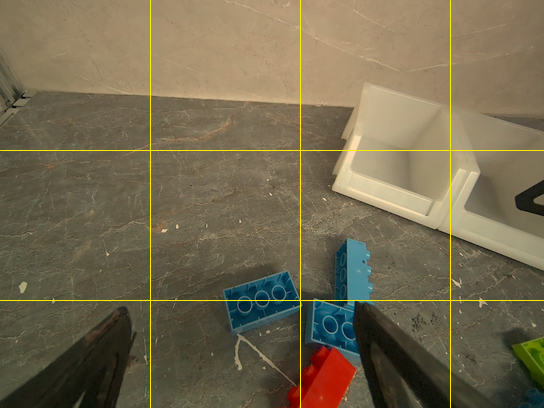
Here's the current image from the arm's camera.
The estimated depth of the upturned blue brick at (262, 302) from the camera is 205 millimeters.
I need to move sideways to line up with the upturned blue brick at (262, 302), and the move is 17 millimeters to the right.
